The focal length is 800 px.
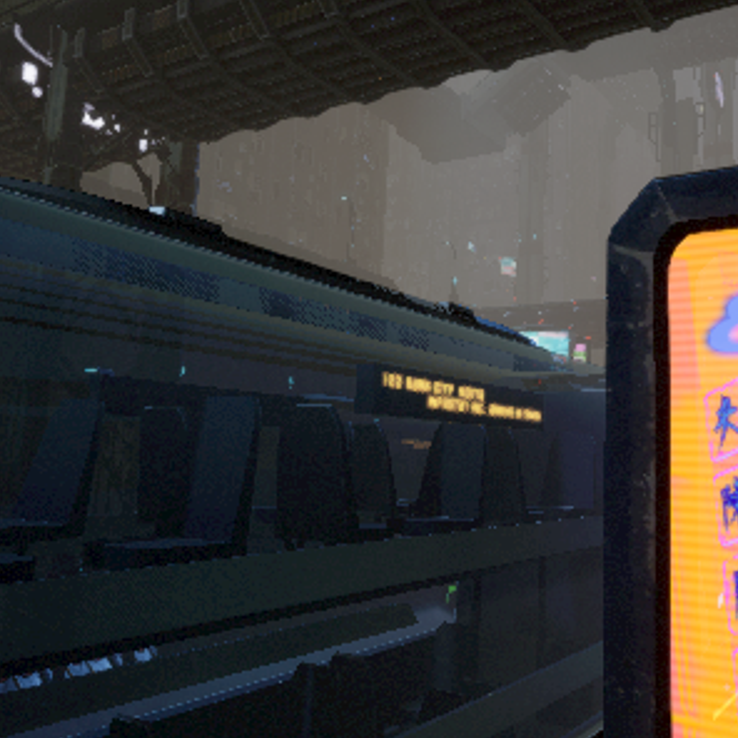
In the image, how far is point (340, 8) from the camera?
11.3 meters

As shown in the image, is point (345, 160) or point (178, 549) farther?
point (345, 160)

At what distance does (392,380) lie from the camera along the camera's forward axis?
4.15 m

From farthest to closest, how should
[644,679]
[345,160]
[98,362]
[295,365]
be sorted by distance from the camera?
[345,160] > [295,365] > [98,362] > [644,679]

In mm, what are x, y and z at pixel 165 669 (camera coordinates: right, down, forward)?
(-1326, 2031, 5856)

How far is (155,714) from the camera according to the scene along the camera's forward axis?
606cm

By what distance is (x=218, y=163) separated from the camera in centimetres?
4819

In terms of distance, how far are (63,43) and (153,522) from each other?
13349mm

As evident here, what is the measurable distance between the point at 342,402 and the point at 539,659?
29.0 ft

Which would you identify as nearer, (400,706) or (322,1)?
(400,706)

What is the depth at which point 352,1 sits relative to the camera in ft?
36.4

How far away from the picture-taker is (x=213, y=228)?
15.4 feet

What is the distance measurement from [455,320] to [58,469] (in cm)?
297

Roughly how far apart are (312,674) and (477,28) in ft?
29.3

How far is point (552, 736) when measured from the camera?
6557mm

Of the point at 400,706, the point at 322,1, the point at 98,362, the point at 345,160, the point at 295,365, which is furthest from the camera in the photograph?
the point at 345,160

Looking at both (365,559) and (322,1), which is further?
(322,1)

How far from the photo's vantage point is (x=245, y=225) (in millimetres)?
51764

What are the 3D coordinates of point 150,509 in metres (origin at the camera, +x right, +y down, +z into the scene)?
(-1.31, 0.86, 5.32)

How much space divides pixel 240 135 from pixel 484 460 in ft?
154

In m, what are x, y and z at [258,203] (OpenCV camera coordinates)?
(-6.76, -10.82, 52.62)

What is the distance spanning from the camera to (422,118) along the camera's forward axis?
52.2 metres

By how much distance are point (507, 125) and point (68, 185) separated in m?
43.6
